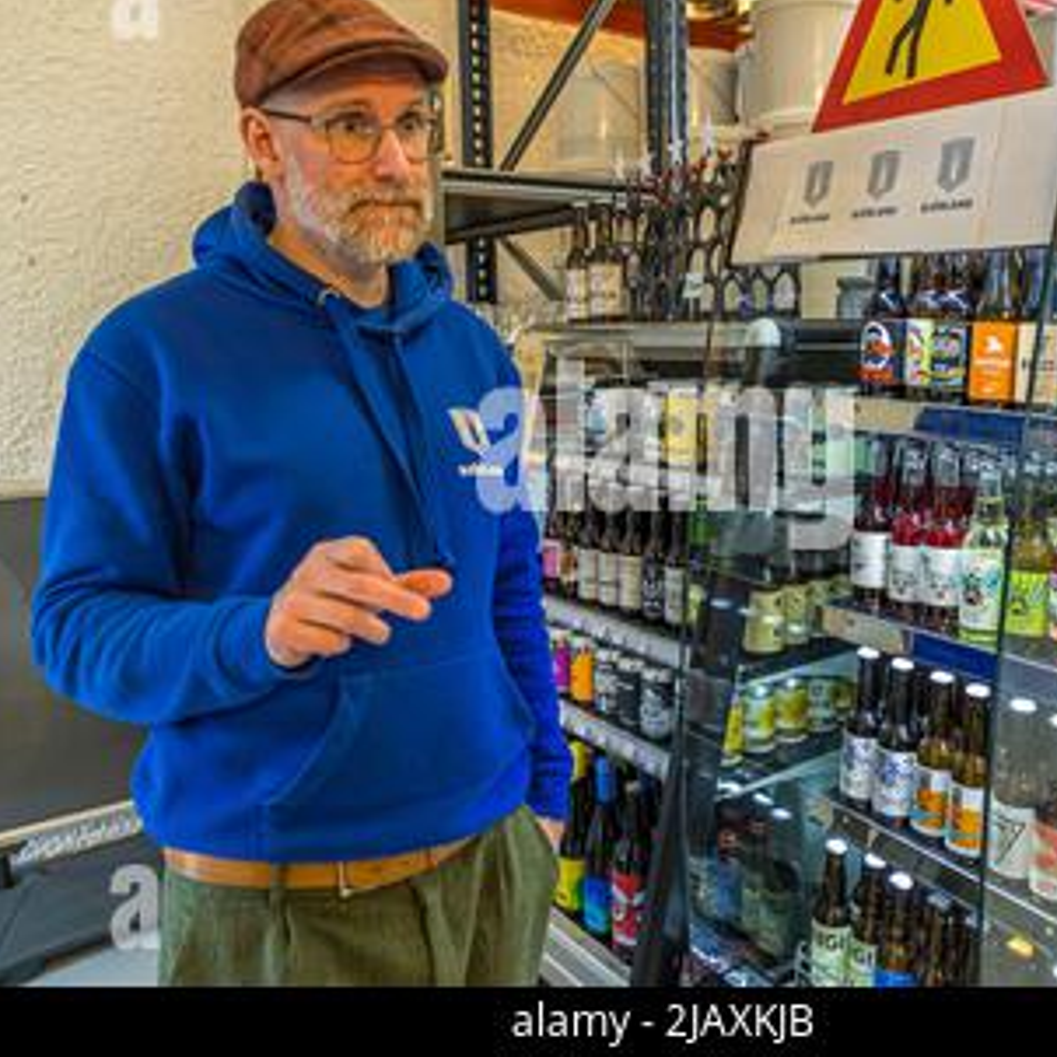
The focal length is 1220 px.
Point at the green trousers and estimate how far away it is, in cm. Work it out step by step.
Position in the image: (372, 925)
Opposite edges: (162, 950), (547, 904)
Span in the image = sqrt((547 - 162)**2 + (950 - 904)**2) = 388 px
True span ~ 38.0 cm
Depth = focal length * true span / span in the image = 1220 * 38.0 / 388 = 119.5 cm
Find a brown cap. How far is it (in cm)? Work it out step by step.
Position in the image: (323, 43)
Opposite edges: (239, 47), (439, 50)
Span in the image = sqrt((439 - 239)**2 + (50 - 47)**2) = 200 px
True span ~ 18.8 cm
Depth = focal length * true span / span in the image = 1220 * 18.8 / 200 = 114.7 cm
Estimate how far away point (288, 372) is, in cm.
116.2
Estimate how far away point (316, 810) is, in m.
1.150
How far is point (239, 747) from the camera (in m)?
1.143
